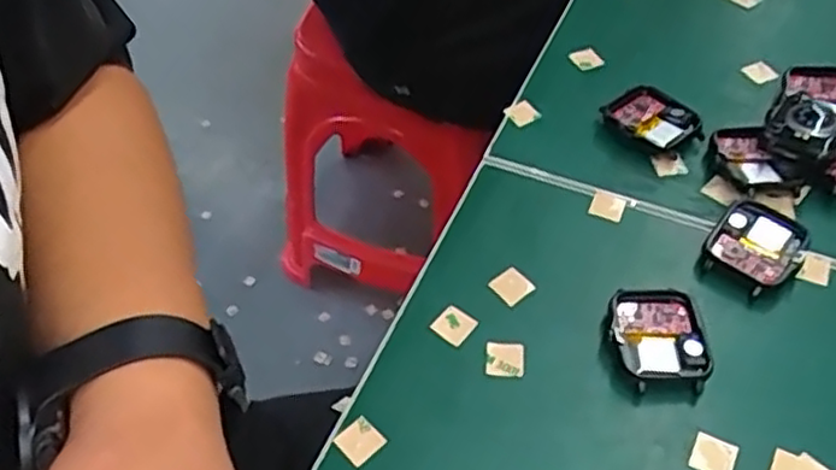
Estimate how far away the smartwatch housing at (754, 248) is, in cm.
35.5
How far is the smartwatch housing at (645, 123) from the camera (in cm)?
40.6
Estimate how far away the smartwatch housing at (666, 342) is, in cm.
32.5
